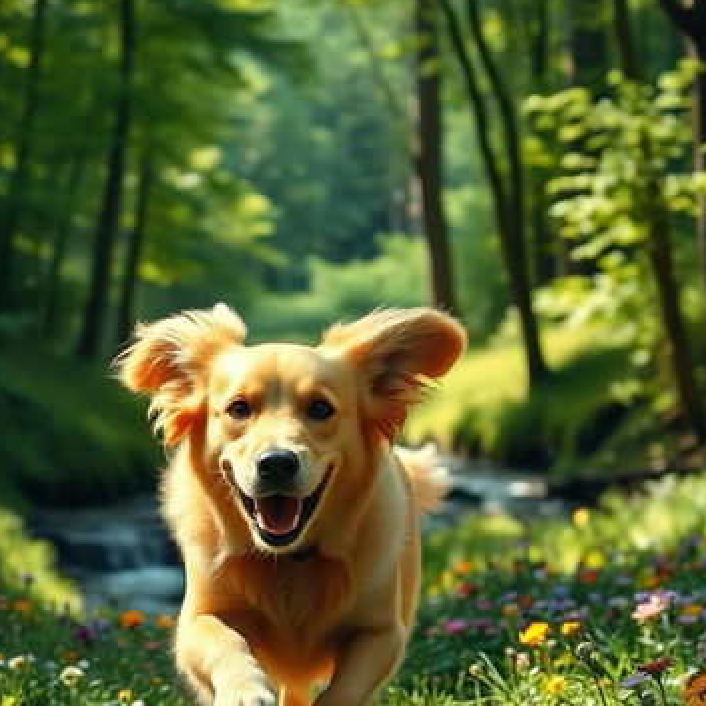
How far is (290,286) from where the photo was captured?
73.4 m

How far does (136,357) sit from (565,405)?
606 inches

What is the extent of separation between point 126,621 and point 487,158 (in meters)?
13.9

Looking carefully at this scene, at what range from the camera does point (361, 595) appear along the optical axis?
202 inches

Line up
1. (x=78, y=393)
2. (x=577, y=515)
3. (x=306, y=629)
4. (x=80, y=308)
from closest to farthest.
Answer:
1. (x=306, y=629)
2. (x=577, y=515)
3. (x=78, y=393)
4. (x=80, y=308)

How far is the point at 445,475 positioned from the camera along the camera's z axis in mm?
7502

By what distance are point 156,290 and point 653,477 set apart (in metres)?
31.2

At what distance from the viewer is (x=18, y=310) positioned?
80.7 feet

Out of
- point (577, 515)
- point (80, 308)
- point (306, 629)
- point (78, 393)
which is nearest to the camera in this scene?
point (306, 629)

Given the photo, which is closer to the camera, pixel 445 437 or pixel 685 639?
pixel 685 639

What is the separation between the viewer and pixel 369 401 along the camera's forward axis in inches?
210

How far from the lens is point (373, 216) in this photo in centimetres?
7584

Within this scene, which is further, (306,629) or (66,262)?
(66,262)

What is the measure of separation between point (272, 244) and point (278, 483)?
2482 inches

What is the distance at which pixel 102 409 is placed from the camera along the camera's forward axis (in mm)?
21770

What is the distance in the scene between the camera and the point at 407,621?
630cm

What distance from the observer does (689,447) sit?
1535 centimetres

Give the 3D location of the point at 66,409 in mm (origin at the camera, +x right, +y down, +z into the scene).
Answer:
(-4108, 811, 20124)

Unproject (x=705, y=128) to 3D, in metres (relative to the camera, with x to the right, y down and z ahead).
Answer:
(2.94, -1.87, 12.27)

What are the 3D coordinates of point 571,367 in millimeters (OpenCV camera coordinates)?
(3278, 237, 21693)

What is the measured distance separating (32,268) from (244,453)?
69.5 feet

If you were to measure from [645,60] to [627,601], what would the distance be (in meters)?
21.6
